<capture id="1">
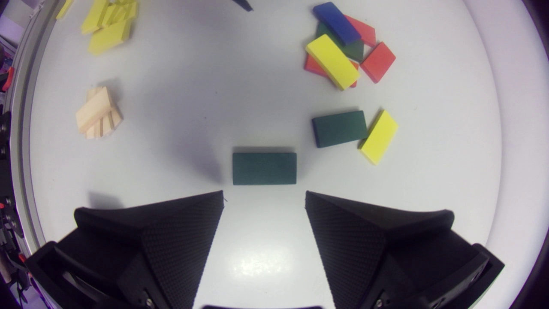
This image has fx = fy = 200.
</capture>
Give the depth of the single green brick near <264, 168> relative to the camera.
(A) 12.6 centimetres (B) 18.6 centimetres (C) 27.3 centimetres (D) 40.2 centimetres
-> A
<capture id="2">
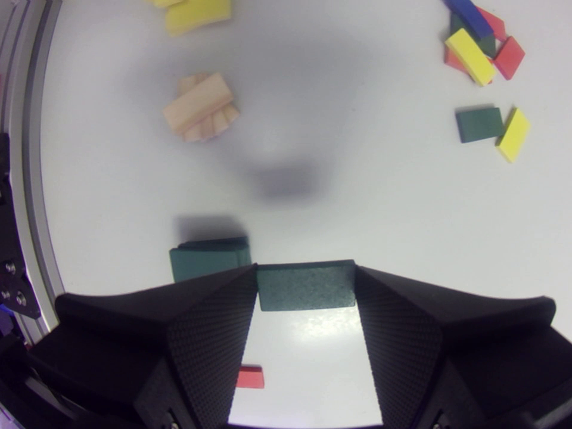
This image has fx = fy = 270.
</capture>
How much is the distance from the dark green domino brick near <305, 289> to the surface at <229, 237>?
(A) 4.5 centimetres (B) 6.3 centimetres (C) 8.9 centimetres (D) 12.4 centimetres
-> B
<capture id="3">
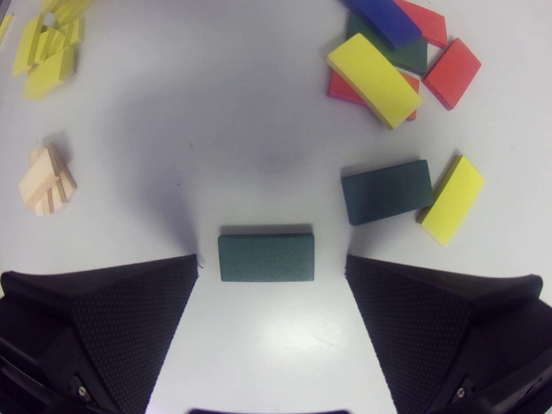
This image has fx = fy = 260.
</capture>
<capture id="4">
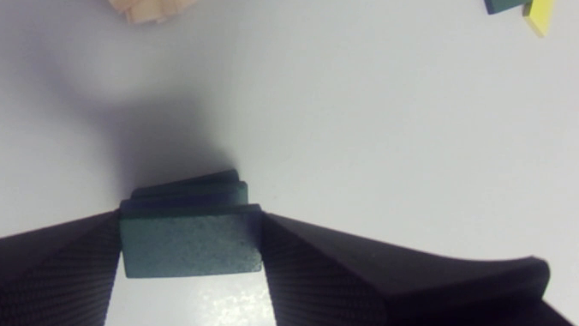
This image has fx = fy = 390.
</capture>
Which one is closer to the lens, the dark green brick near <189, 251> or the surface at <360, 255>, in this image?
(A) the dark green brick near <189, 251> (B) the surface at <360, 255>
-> B
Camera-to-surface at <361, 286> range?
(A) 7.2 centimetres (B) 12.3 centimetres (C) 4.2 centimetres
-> A
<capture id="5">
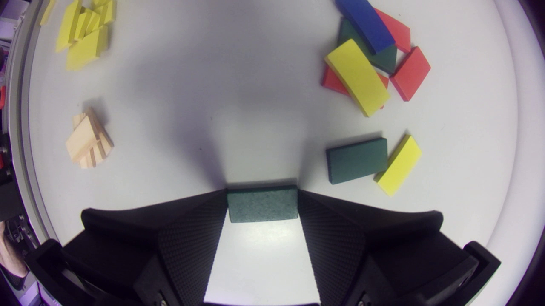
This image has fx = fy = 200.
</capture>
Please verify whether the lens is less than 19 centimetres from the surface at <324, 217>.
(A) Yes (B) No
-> A
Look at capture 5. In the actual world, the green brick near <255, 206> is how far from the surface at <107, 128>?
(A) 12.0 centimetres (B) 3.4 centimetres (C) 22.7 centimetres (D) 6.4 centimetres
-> A
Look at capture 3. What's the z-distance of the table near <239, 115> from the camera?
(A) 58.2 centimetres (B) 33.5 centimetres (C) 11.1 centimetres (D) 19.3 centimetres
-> C
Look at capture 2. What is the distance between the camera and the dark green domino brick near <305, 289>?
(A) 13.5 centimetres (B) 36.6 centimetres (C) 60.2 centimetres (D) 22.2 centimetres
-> A
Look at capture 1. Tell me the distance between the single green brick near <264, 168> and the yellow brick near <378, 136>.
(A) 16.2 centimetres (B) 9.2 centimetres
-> B
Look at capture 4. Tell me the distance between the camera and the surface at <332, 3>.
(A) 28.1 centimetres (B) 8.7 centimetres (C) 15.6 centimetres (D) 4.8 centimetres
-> C
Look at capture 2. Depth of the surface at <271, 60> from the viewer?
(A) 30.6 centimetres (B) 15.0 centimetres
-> B
